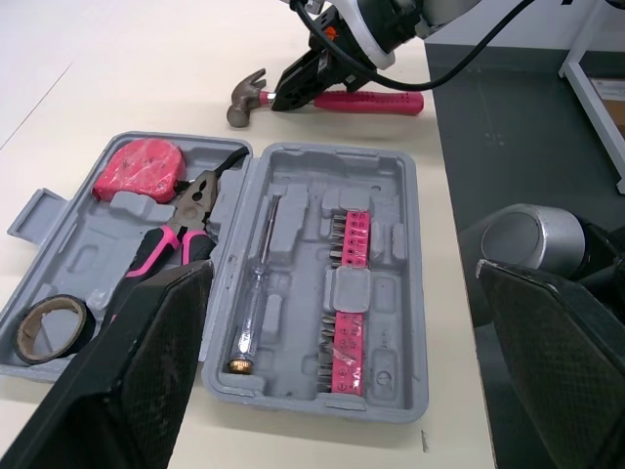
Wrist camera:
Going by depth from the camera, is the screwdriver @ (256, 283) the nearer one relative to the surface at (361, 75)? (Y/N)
Y
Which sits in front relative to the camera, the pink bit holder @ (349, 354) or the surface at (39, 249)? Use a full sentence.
Of the pink bit holder @ (349, 354) and the surface at (39, 249), the one in front from the camera's view is the pink bit holder @ (349, 354).
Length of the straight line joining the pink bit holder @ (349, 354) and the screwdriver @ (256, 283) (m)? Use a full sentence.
The segment joining the pink bit holder @ (349, 354) and the screwdriver @ (256, 283) has a length of 0.073 m.
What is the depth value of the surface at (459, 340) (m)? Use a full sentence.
Measured from the camera, the surface at (459, 340) is 0.232 m away.
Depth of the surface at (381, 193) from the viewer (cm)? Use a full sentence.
From the lens, the surface at (381, 193) is about 29.1 cm away.
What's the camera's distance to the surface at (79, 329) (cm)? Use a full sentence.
Along the camera's viewing axis, the surface at (79, 329) is 22.3 cm out.
